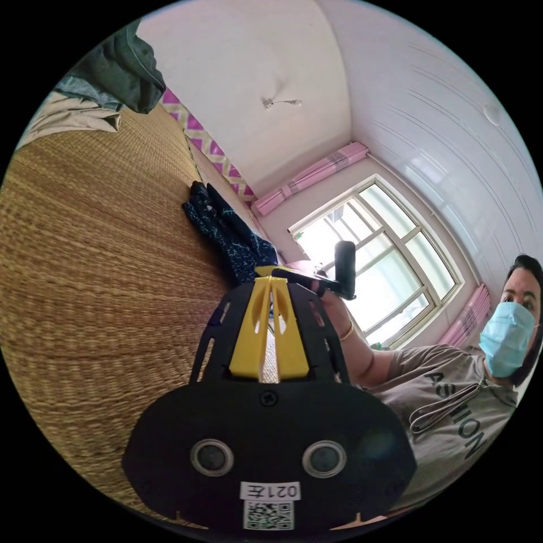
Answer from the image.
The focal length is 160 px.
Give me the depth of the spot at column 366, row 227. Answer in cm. 227.9 centimetres
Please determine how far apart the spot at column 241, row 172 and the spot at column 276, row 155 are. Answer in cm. 61.8 centimetres
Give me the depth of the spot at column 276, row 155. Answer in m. 2.106 metres
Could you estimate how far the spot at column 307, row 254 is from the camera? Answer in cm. 236.8 centimetres
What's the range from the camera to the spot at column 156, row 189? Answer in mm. 247 millimetres
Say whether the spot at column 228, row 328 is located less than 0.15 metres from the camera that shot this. yes
